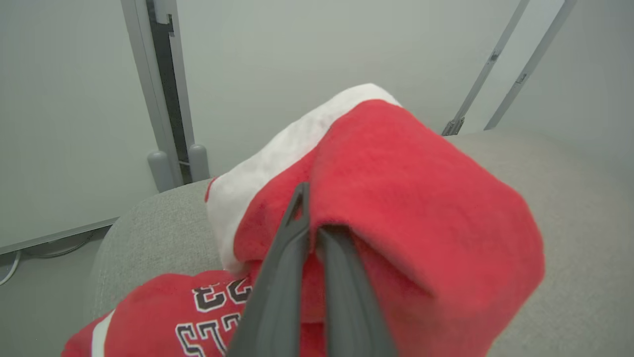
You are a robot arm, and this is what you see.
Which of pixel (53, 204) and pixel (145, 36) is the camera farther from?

Pixel (53, 204)

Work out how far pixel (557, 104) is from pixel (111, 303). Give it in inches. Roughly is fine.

Approximately 46 inches

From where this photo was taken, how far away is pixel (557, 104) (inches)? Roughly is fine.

Approximately 29 inches

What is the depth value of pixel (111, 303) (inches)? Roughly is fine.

Approximately 8 inches

